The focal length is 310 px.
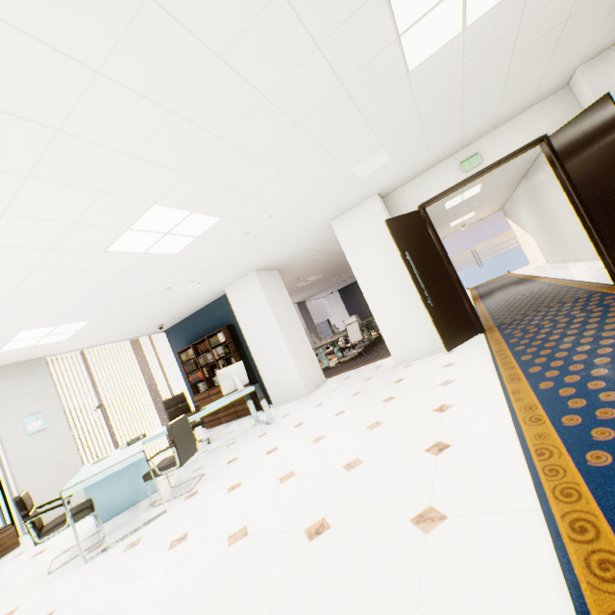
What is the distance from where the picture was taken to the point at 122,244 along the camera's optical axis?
3.54 meters

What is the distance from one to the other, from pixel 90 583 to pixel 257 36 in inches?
173

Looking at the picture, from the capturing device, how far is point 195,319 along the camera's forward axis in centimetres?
839

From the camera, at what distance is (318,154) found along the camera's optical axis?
3471mm

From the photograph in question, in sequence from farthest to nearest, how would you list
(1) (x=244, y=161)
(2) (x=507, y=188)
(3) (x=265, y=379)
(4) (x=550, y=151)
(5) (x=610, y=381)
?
(2) (x=507, y=188) > (3) (x=265, y=379) > (4) (x=550, y=151) > (1) (x=244, y=161) > (5) (x=610, y=381)

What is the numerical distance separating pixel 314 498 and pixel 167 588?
1140mm

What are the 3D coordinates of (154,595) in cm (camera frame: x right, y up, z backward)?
(-104, -196, -209)

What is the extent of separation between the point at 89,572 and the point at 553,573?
3710mm

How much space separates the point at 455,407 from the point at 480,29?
337 centimetres

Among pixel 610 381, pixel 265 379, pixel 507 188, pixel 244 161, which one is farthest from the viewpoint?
pixel 507 188

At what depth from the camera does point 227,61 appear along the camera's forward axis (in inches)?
78.0

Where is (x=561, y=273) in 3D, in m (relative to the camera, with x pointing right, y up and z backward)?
(6.59, 0.88, -7.98)

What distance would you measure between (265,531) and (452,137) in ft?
17.6

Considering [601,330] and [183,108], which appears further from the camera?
[601,330]

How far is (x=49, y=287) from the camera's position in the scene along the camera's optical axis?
3.78 m

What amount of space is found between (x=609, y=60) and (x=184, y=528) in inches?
292

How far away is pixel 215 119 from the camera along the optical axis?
7.83 feet

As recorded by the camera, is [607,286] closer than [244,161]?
No

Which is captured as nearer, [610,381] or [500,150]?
[610,381]

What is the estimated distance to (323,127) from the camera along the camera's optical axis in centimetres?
304

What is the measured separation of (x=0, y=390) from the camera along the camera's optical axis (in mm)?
5672

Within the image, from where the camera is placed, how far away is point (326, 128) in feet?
10.1

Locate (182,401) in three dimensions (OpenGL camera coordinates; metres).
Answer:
(-2.70, -2.02, -6.62)
